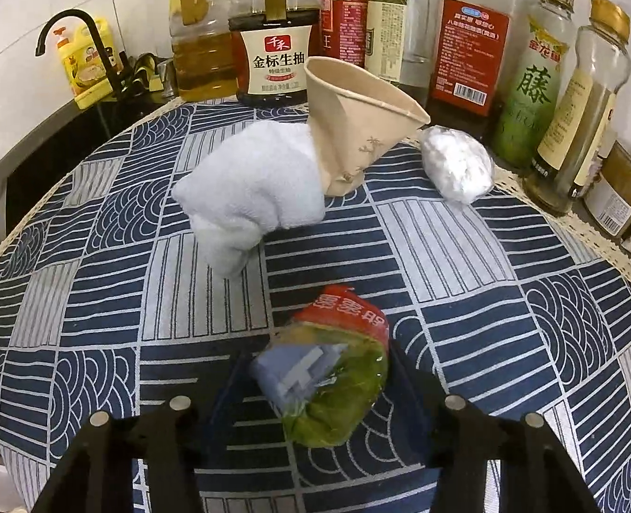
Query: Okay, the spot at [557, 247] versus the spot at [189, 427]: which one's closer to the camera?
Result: The spot at [189, 427].
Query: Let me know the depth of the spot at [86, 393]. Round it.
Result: 11 cm.
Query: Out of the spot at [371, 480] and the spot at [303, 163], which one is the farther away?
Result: The spot at [303, 163].
